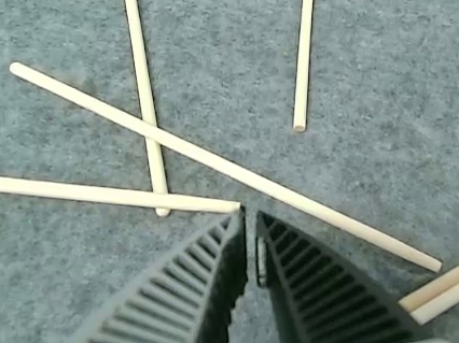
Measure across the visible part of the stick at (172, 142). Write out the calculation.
Real span ≈ 20.1 cm
Endpoints: (11, 67), (440, 268)
Apparent span = √((440 - 11)² + (268 - 67)²) = 474 px
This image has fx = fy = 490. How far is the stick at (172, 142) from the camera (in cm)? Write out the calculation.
Depth = focal length · real span / apparent span = 490 · 20.1 / 474 = 20.8 cm
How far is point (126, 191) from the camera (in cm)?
19.0
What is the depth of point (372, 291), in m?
0.095
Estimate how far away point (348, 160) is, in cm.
21.4
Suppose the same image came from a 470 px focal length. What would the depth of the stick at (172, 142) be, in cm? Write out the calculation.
Depth = focal length · real span / apparent span = 470 · 20.1 / 474 = 19.9 cm
